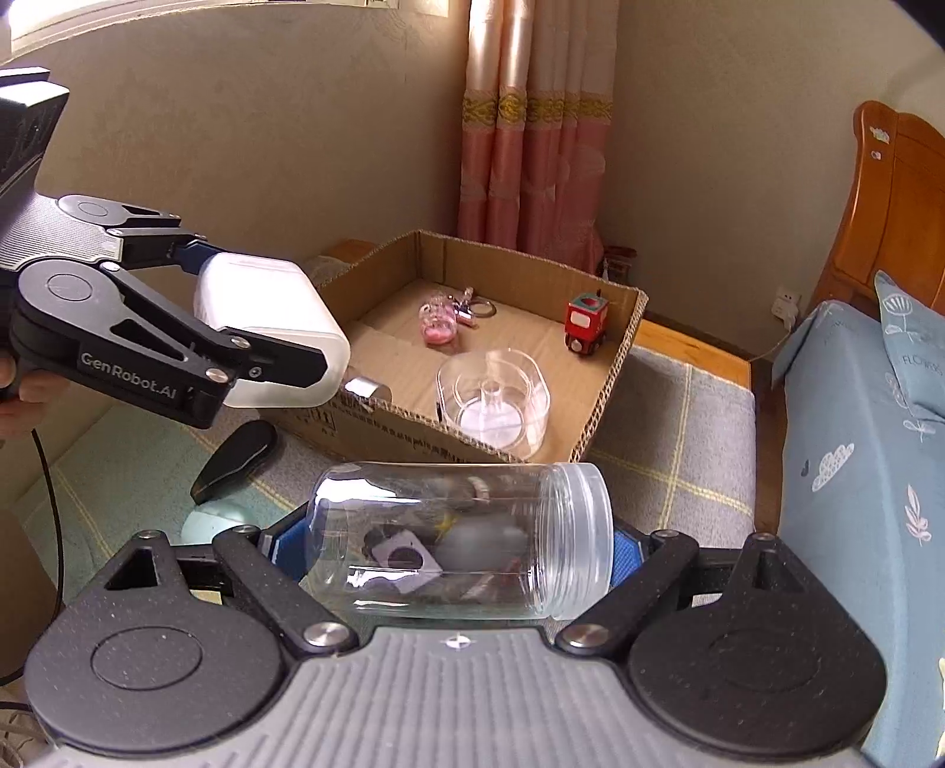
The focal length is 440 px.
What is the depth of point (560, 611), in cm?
10.8
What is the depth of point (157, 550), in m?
0.075
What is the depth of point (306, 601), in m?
0.065
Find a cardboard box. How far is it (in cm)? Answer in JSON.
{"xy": [375, 299], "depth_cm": 44.0}
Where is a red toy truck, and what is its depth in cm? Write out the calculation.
Location: (585, 321)
Opposite edges: (565, 319), (605, 325)
Apparent size = sqrt((605 - 565)^2 + (325 - 319)^2) = 40 px
True size: about 3.6 cm
Depth = focal length * true size / apparent size = 440 * 3.6 / 40 = 39.6 cm
